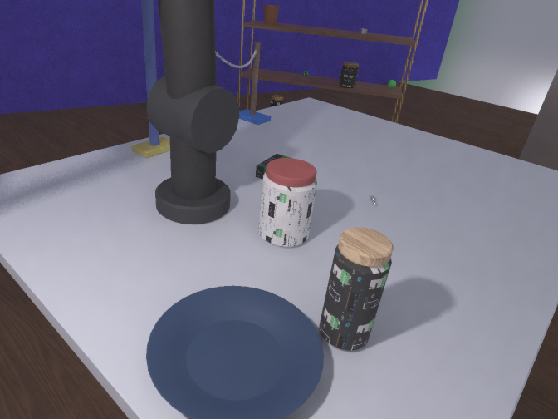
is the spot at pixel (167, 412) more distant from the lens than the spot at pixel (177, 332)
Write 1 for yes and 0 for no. 0
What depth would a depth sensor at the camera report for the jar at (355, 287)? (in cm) About 44.4 centimeters.
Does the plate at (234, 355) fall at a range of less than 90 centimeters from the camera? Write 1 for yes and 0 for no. 1
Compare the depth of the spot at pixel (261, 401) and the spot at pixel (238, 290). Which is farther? The spot at pixel (238, 290).
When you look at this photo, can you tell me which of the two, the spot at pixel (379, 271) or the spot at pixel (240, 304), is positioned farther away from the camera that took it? The spot at pixel (240, 304).
